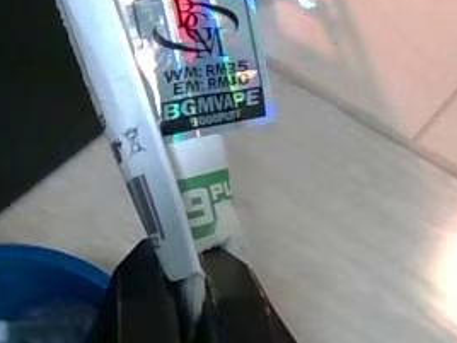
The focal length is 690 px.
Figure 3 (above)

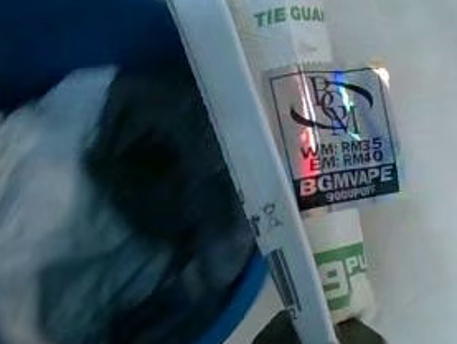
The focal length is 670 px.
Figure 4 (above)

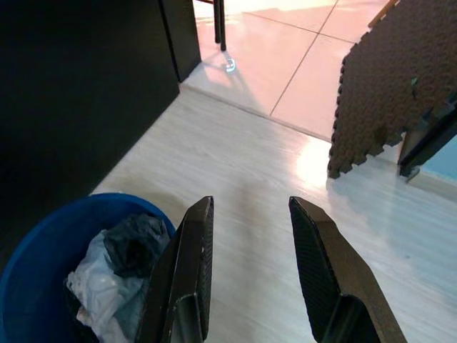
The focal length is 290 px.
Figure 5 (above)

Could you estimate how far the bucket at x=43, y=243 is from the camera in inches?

approximately 20.5 in

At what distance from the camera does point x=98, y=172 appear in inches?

approximately 32.4 in

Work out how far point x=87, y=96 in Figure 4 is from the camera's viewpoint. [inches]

approximately 22.0 in

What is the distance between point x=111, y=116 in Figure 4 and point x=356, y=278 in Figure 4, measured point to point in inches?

approximately 16.8 in

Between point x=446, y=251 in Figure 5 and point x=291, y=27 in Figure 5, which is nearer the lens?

point x=446, y=251 in Figure 5

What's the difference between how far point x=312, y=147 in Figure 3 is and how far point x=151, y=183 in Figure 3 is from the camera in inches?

approximately 35.3 in

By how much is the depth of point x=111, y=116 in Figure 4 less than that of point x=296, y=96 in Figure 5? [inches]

19.4 in

